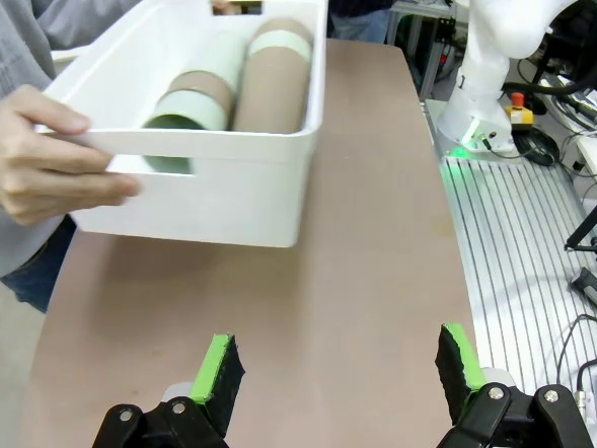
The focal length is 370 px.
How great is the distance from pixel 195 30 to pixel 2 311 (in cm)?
166.0

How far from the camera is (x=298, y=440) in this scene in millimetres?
360

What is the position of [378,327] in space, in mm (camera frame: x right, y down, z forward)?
(101, 131, 445)

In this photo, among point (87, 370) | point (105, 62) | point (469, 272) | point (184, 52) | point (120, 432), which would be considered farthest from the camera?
point (469, 272)

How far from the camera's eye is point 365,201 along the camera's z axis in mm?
569

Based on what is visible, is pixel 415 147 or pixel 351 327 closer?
pixel 351 327

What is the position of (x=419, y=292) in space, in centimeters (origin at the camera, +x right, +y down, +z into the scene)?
(16.4, 9.3, 47.7)

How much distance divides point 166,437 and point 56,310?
18.47 inches

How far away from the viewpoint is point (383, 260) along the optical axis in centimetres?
50.5

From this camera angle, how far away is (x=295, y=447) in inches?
13.99

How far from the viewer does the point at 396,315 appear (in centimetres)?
45.5

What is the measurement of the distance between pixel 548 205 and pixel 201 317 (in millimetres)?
830

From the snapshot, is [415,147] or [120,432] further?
[415,147]

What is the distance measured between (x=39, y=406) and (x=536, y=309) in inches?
33.51

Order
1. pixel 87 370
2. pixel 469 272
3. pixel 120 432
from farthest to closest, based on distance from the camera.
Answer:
pixel 469 272
pixel 87 370
pixel 120 432

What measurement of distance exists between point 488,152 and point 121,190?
0.87 meters

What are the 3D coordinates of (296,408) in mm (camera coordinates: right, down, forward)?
(-3, 210, 382)

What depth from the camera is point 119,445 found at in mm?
73

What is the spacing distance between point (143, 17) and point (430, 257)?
0.53 m

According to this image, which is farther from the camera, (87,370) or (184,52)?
(184,52)

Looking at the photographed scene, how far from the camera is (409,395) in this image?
15.45 inches

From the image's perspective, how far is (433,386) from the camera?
398 millimetres

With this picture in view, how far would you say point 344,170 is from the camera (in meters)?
0.61
